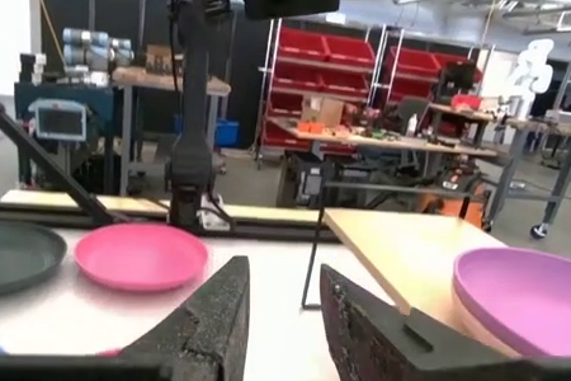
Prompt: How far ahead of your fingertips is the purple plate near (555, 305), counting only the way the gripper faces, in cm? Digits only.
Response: 19

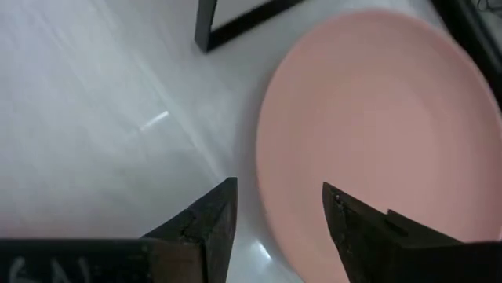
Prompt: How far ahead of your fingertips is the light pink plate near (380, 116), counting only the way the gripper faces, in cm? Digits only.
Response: 11

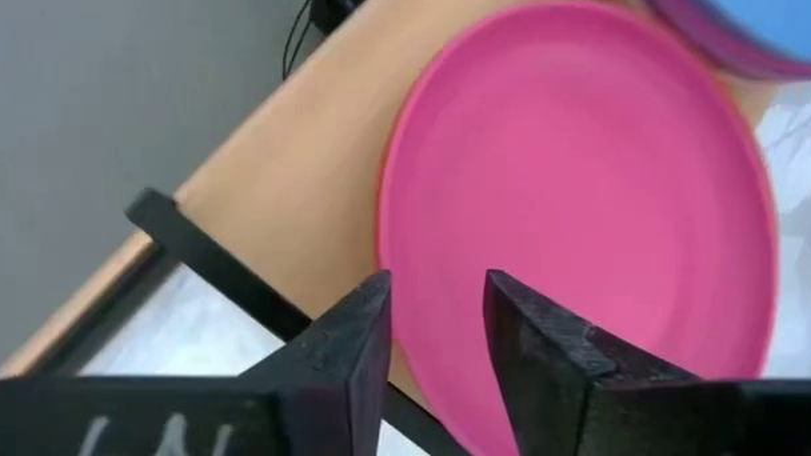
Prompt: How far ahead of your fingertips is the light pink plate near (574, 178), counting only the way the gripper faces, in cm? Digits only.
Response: 11

